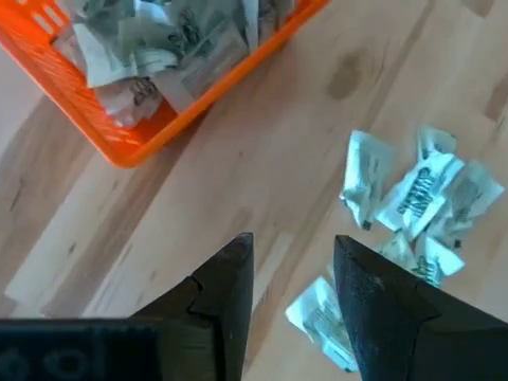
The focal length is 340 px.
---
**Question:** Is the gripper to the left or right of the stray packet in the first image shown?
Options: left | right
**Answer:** left

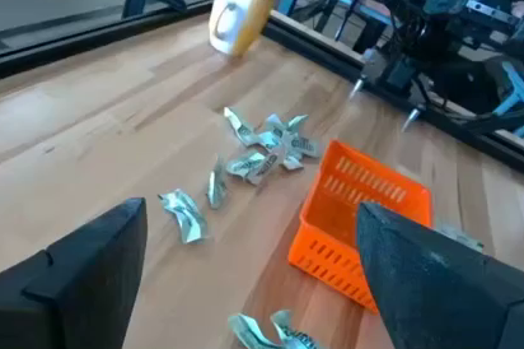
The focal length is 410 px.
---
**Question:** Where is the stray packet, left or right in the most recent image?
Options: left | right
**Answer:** left

